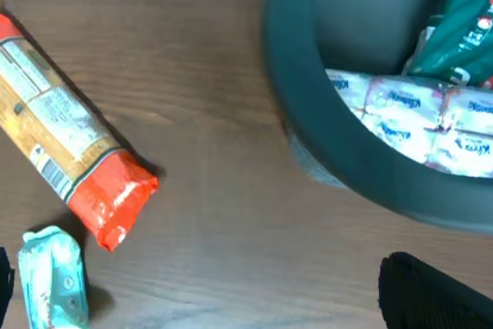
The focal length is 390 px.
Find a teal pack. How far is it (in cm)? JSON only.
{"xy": [56, 288], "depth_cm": 35.2}
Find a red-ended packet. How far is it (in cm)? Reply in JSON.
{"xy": [44, 121], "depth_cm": 39.3}
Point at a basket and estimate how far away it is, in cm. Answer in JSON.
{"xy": [311, 97], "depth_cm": 13.2}
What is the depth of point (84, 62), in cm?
44.7
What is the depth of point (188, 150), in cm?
41.4
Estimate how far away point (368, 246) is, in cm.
37.9
